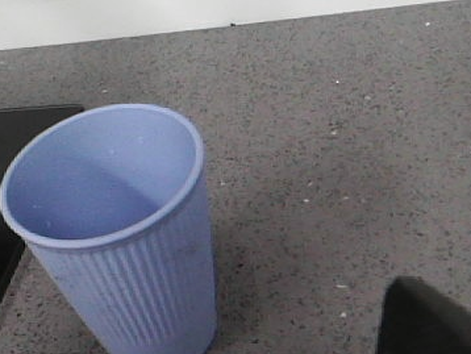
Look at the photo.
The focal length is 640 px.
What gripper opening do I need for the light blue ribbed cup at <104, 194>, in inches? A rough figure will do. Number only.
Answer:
3
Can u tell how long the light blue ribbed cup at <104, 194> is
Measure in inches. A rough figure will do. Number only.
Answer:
4
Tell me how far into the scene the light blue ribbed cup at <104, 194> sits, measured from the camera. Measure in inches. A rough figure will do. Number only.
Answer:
12
